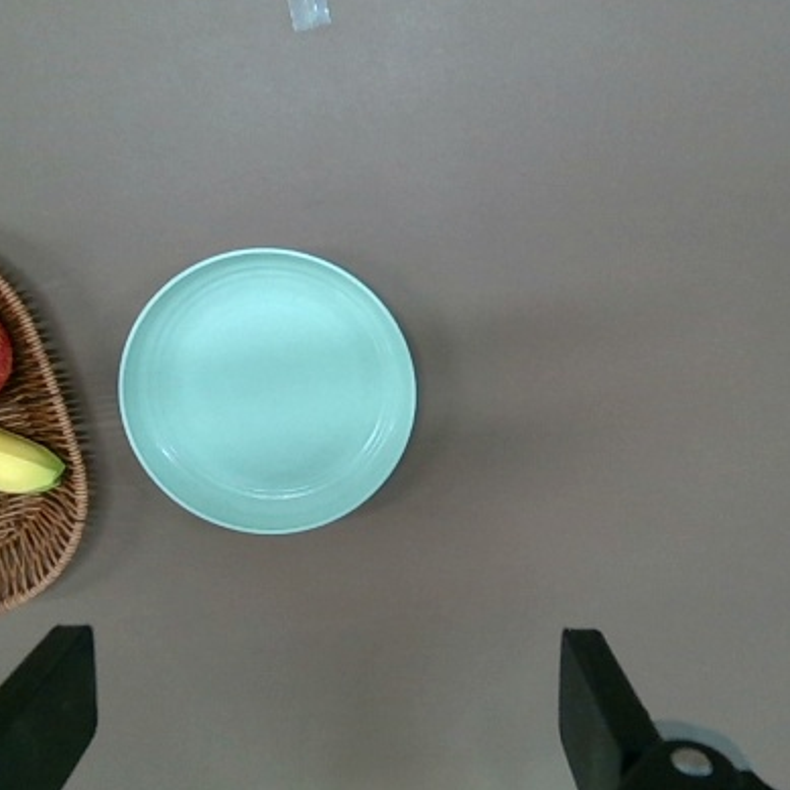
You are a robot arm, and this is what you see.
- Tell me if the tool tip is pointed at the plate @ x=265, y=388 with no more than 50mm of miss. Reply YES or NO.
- NO
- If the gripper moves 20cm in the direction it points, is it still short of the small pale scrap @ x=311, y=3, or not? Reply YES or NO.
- YES
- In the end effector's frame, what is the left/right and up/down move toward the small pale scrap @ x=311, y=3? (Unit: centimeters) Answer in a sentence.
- It's 3.4cm to the left and 25.1cm up in the gripper's frame.
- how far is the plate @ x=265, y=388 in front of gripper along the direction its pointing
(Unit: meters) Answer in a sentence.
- Counting only the direction the gripper points, the plate @ x=265, y=388 is ahead of the jaw tips by 0.385m.
